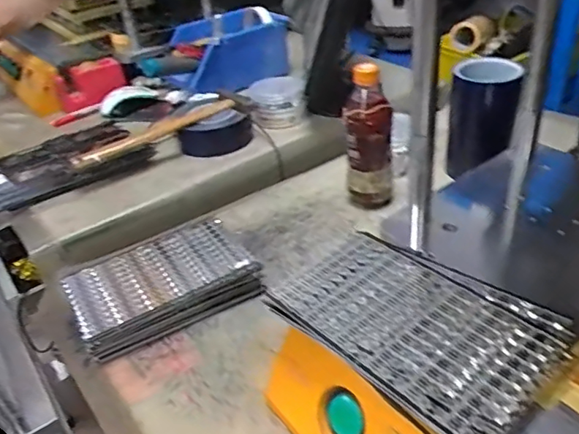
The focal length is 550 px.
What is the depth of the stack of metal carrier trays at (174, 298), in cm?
62.4
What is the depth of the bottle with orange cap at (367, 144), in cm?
69.6
